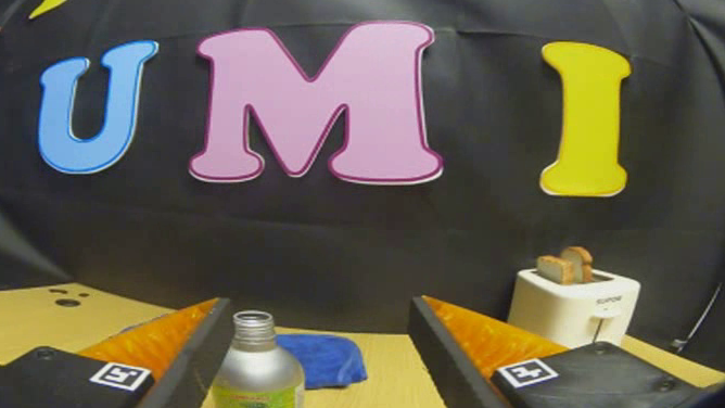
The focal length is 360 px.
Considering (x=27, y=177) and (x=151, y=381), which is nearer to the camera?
(x=151, y=381)

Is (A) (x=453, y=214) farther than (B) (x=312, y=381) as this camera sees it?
Yes

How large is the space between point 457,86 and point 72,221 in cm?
73.7

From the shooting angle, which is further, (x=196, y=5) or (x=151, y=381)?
(x=196, y=5)

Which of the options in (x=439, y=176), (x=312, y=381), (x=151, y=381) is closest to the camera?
(x=151, y=381)

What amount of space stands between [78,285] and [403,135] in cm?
77.2

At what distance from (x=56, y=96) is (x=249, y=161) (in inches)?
16.84

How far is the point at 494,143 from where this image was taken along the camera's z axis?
18.31 inches

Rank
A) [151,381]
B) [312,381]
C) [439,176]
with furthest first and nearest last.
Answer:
[439,176] > [312,381] > [151,381]

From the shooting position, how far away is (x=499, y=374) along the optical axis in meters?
0.08

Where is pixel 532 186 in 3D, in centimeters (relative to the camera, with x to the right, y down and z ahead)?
(25.7, -2.6, 47.2)

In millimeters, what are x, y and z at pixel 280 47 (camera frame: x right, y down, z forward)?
(-118, -267, 454)

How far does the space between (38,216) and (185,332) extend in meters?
0.66

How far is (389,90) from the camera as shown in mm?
460

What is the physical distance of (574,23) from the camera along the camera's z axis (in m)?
0.44

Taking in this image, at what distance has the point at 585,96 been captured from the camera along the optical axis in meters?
0.44

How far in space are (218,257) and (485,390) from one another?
50.7 centimetres

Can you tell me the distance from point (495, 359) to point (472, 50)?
490mm

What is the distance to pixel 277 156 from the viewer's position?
474 mm

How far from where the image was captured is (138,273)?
0.53 meters

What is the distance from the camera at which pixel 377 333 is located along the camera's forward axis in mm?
547

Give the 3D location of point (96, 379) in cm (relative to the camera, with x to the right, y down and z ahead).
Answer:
(-6.8, 5.7, 6.0)

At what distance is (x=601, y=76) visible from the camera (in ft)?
1.42
